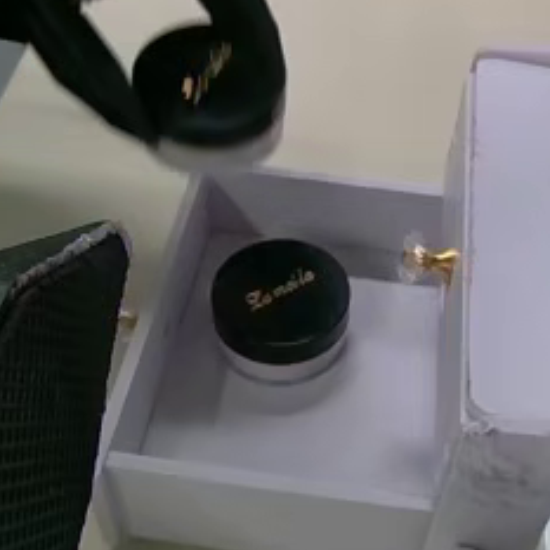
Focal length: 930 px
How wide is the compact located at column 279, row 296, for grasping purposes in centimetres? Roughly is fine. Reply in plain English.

I'd say 5 cm.

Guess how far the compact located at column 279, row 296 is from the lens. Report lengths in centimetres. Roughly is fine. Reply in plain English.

Somewhere near 35 cm.

